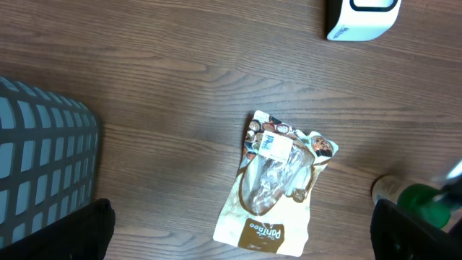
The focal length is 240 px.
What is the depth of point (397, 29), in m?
0.41
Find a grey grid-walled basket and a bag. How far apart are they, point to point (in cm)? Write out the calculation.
Grey grid-walled basket: at (50, 130), depth: about 22.2 cm
Bag: at (263, 219), depth: about 37.5 cm
Difference across the image: about 26.5 cm
Depth difference = 37.5 - 22.2 = 15.3 cm
Straight-line distance = sqrt(difference across the image^2 + depth difference^2) = sqrt(26.5^2 + 15.3^2) = 30.6 cm
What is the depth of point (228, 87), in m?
0.39
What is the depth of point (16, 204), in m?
0.19
